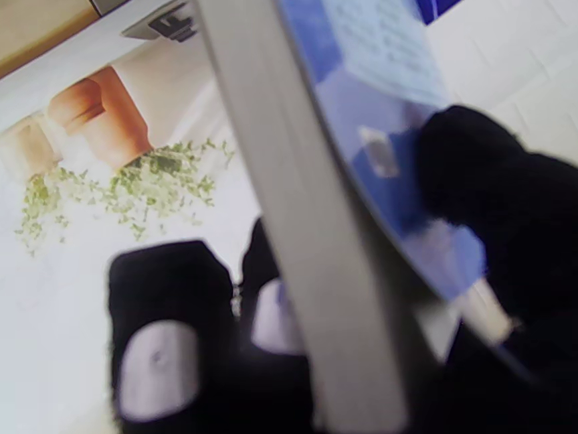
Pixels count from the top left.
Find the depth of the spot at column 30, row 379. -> 42.9 cm
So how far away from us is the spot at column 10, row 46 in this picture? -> 42.2 cm
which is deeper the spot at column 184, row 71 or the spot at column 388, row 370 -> The spot at column 184, row 71
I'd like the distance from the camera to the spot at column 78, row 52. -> 43.1 cm
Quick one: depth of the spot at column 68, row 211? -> 44.7 cm
